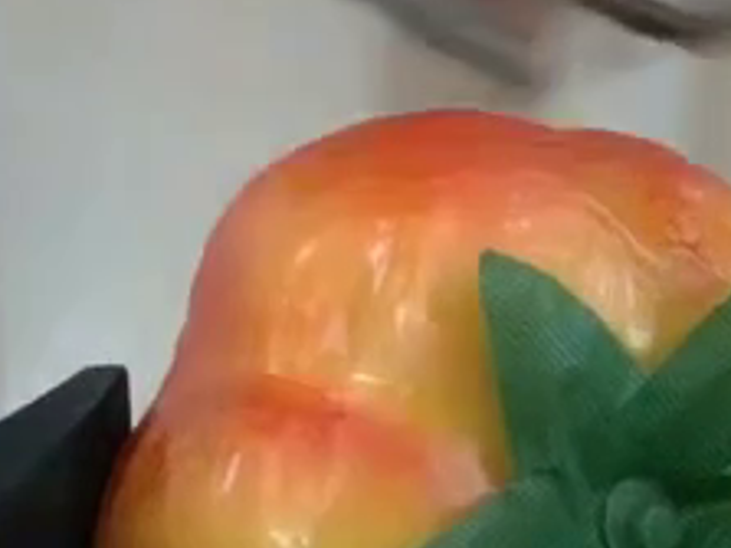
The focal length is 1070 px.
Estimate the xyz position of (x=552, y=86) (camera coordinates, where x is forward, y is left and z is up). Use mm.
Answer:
(244, -43, 43)

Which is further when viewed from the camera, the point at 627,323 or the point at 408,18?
the point at 408,18

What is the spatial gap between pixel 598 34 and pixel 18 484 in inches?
7.77

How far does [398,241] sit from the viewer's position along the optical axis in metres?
0.092

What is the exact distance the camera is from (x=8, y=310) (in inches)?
9.40

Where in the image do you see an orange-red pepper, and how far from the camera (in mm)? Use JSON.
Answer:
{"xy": [470, 474], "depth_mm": 86}

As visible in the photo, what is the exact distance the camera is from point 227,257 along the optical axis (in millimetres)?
98

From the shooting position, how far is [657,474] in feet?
0.275

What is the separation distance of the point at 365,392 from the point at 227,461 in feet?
0.041

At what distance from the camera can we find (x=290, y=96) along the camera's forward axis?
0.802ft

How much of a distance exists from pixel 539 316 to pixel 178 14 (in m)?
0.183

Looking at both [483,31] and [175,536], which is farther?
[483,31]

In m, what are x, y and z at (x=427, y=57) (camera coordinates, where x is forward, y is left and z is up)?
(0.245, -0.015, 0.050)

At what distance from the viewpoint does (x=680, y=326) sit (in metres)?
0.090

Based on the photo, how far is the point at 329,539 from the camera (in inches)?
3.21

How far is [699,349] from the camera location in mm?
83
